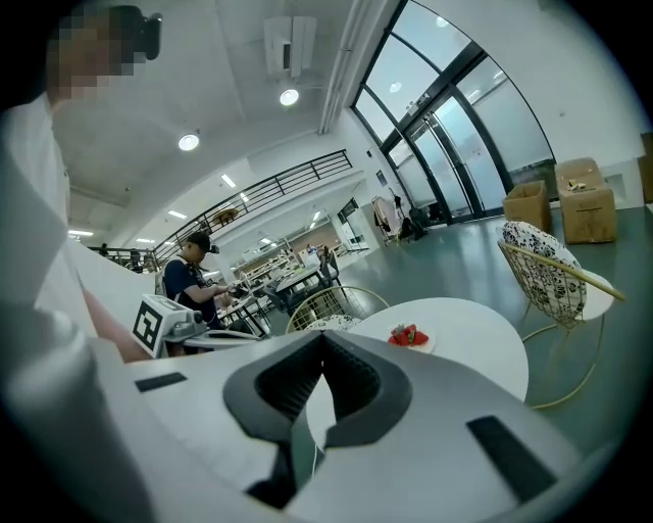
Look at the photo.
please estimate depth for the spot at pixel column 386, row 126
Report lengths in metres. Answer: Along the camera's viewing axis, the spot at pixel column 386, row 126 is 3.224 metres out.
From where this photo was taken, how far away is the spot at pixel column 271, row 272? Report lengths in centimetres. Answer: The spot at pixel column 271, row 272 has a depth from the camera of 442.8 centimetres.
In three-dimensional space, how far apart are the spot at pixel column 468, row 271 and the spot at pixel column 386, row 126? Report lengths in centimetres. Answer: In the real scene, the spot at pixel column 468, row 271 and the spot at pixel column 386, row 126 are separated by 405.4 centimetres, point to point.
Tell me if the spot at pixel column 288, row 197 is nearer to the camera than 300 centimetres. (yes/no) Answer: no
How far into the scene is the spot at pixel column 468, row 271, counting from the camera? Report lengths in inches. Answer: The spot at pixel column 468, row 271 lies at roughly 60.1 inches from the camera.
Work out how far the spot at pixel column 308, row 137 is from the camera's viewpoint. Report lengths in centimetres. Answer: In camera coordinates, the spot at pixel column 308, row 137 has a depth of 466.0 centimetres.
